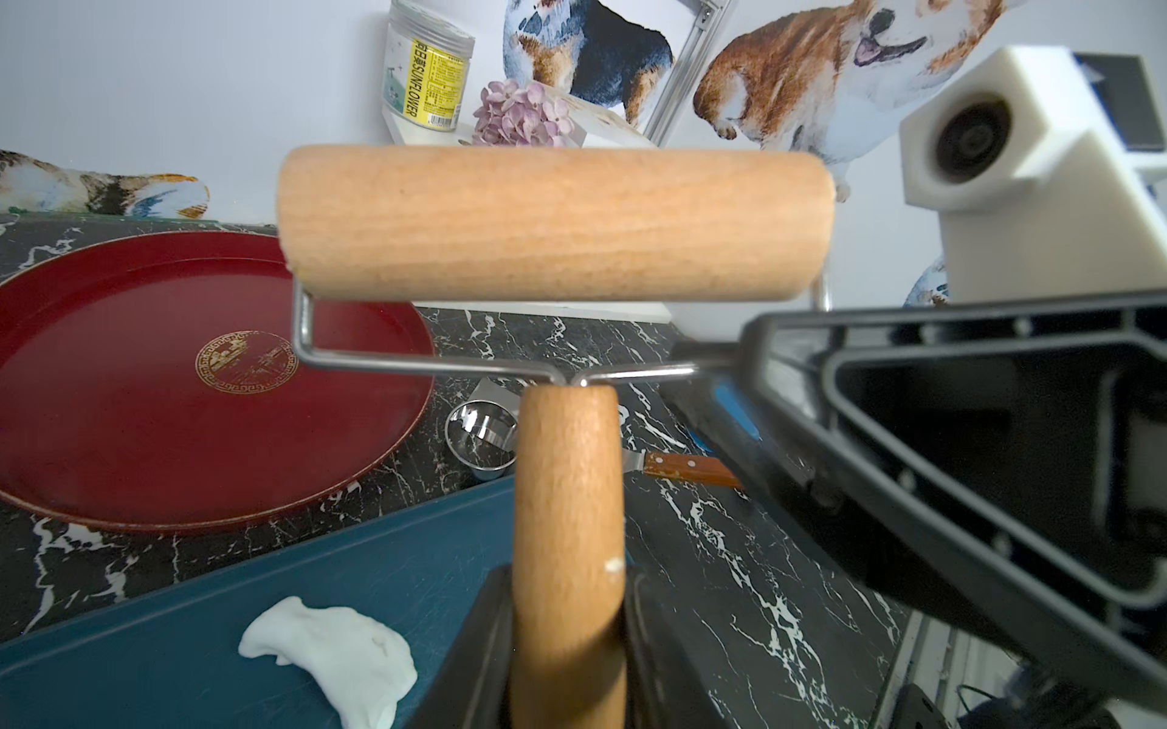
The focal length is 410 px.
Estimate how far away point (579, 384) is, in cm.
8.6
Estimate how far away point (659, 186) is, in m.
0.078
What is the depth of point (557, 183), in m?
0.077
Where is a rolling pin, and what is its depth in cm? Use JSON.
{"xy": [484, 223], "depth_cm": 7.7}
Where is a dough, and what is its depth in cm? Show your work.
Pixel: (338, 644)
Endpoints: (269, 609), (399, 700)
Apparent size = √((399 − 269)² + (700 − 609)²) = 159 px
Physical size ≈ 8.8 cm
Distance from the camera = focal length × physical size / apparent size = 410 × 8.8 / 159 = 22.7 cm
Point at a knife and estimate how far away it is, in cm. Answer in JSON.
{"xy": [702, 469], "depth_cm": 38.2}
